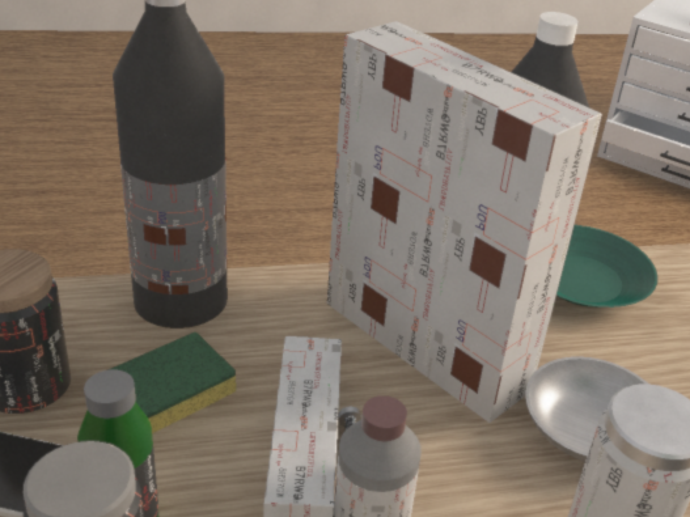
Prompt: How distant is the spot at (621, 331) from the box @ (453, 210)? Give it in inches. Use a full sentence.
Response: As the crow flies, the box @ (453, 210) to the spot at (621, 331) is 11.1 inches.

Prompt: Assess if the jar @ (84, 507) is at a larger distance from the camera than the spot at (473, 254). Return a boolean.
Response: false

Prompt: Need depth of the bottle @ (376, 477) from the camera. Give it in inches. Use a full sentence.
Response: From the lens, the bottle @ (376, 477) is about 23.2 inches away.

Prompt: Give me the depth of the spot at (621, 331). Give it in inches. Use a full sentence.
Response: The distance between the camera and the spot at (621, 331) comes out to 33.9 inches.

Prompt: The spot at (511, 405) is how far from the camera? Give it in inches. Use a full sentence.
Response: The spot at (511, 405) is at a depth of 30.1 inches.

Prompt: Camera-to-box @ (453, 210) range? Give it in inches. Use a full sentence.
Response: From where the picture was taken, the box @ (453, 210) is about 27.0 inches away.

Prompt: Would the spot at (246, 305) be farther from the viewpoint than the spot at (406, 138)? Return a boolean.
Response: true

